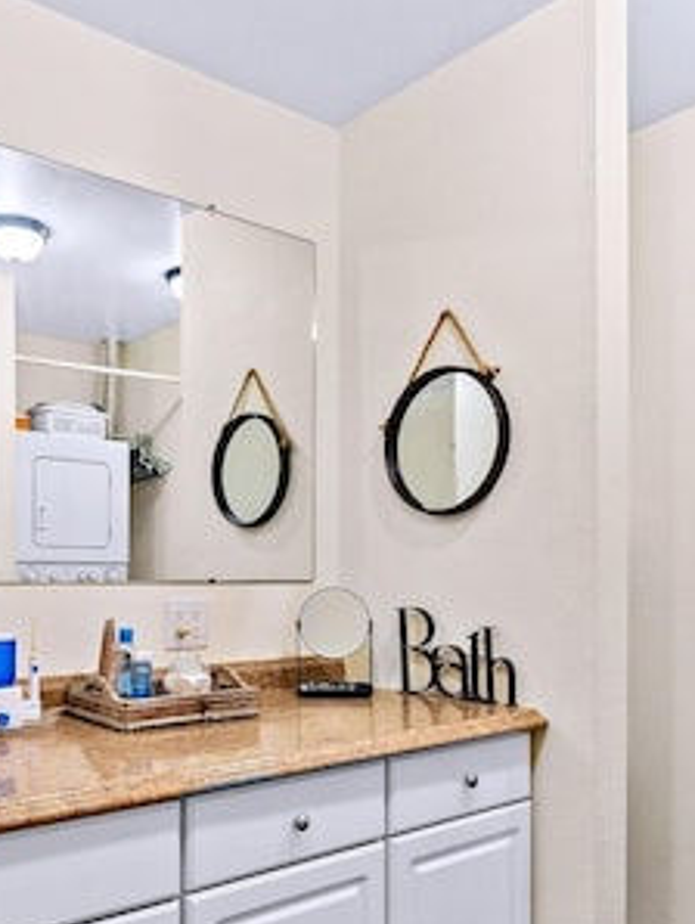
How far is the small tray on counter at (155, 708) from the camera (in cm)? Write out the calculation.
Opposite edges: (63, 706), (258, 695)
Real size ≈ 38.7 cm
Size in pixels = √((258 - 63)² + (706 - 695)²) = 195 px
Focal length ≈ 840 px
Depth = focal length · real size / size in pixels = 840 · 38.7 / 195 = 166.7 cm
